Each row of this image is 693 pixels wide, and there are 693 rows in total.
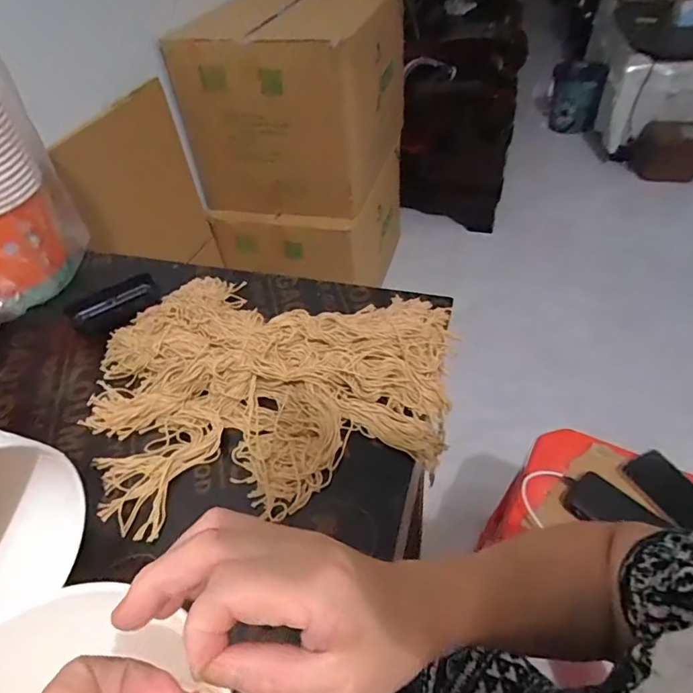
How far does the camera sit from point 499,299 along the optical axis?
6.101 feet

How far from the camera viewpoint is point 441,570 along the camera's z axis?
0.901 ft

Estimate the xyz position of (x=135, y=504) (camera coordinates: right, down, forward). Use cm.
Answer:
(-18.4, 13.8, 43.8)

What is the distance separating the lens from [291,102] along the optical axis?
1189 millimetres

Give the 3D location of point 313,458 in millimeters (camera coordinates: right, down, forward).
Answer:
(-29, 100, 447)

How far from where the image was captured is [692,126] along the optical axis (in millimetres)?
2103

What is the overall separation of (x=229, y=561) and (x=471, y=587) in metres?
0.129

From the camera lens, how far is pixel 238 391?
0.495 m

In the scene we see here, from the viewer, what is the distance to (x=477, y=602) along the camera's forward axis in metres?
0.264

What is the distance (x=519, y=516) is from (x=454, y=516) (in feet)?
1.901

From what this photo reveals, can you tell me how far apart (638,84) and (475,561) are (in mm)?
2392

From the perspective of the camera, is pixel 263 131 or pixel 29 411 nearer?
pixel 29 411

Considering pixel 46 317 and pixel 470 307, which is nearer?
pixel 46 317

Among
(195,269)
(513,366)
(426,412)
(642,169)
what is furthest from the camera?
(642,169)

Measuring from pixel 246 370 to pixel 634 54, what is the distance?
2.231 metres

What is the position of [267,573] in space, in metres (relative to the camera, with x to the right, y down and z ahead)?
(-0.034, 0.097, 0.215)

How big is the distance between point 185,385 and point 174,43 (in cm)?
99.7

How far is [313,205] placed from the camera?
1481mm

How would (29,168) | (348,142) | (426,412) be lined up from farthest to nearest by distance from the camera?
(348,142)
(29,168)
(426,412)

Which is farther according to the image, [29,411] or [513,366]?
[513,366]

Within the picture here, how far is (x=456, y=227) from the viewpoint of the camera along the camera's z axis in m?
2.061

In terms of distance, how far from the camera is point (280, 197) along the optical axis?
4.779ft

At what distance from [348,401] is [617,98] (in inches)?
89.74
